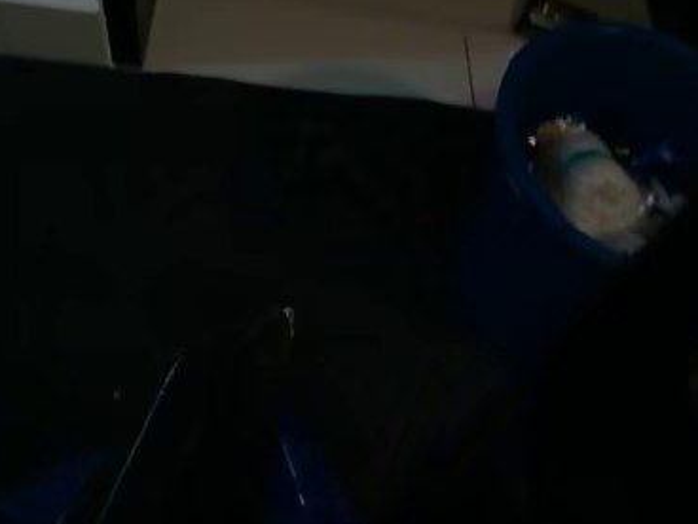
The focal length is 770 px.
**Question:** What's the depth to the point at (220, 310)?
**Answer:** 77.1 cm

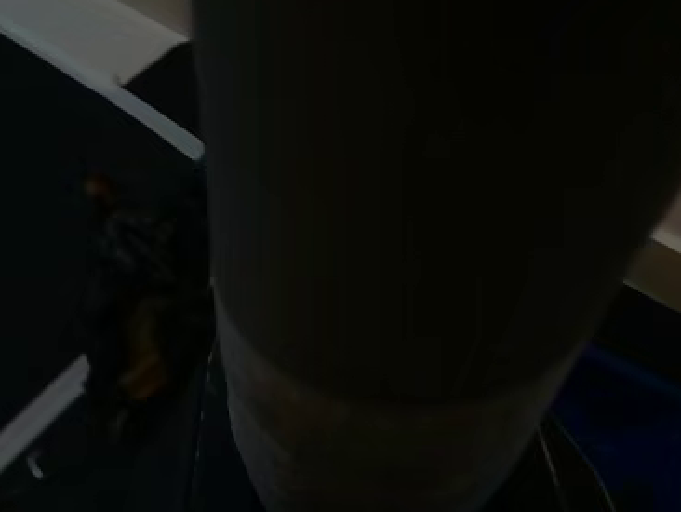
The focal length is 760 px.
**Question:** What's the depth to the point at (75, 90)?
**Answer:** 102.6 cm

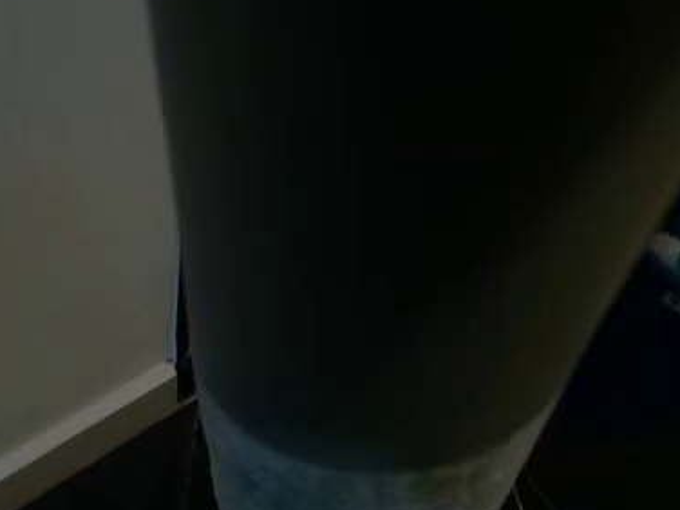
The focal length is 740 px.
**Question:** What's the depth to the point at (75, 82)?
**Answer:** 44.1 cm

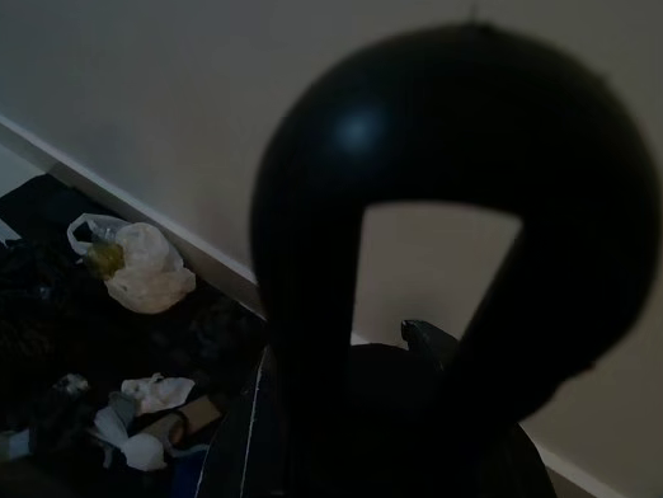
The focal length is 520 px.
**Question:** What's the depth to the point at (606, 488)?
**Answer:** 58.0 cm

